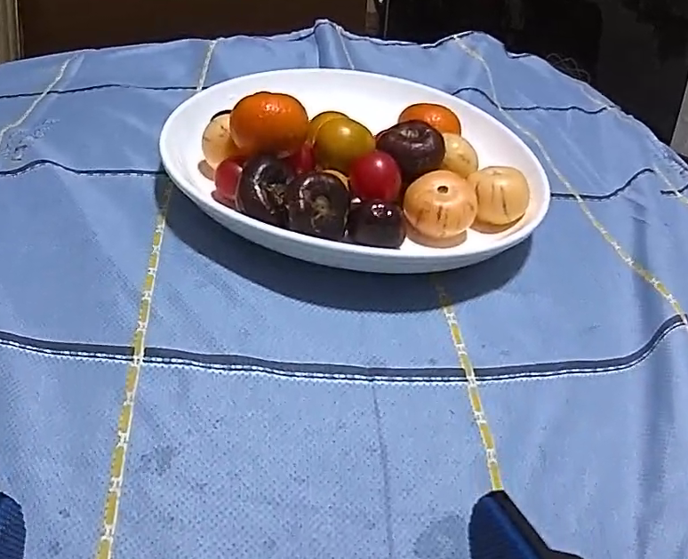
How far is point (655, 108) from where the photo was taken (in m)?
1.445

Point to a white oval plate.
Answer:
[431, 96]

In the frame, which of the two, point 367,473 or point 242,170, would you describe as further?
point 242,170

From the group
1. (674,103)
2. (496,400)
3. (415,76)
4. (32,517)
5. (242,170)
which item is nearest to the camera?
(32,517)

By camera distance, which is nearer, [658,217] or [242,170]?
[242,170]

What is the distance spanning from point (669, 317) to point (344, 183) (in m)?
0.211

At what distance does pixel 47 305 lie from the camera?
0.825ft

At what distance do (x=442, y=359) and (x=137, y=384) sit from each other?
14.5cm

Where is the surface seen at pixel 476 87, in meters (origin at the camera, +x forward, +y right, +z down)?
(0.534, 0.143, -0.199)

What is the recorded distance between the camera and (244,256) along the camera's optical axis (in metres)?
0.298

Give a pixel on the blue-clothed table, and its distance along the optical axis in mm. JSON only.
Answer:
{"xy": [253, 435], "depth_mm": 216}

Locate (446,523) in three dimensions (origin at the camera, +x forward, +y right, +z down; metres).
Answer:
(0.199, 0.044, 0.094)

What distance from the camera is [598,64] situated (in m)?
1.332

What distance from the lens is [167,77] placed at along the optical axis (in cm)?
49.4

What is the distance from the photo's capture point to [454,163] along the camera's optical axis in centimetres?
33.8

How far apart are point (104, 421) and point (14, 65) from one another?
0.528 m

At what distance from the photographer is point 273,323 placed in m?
0.265

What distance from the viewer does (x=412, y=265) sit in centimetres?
27.2

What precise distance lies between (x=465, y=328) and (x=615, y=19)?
4.653 feet
